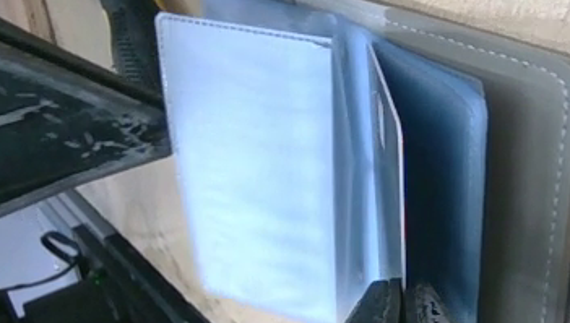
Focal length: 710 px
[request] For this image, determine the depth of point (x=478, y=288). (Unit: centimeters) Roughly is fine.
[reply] 16
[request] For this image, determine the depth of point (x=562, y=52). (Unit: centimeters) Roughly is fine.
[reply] 13
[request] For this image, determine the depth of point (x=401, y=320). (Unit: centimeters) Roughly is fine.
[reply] 12
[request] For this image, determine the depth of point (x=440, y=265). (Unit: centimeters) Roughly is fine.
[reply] 16
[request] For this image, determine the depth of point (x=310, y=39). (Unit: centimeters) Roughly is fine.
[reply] 18
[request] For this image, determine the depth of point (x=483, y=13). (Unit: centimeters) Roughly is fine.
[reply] 14
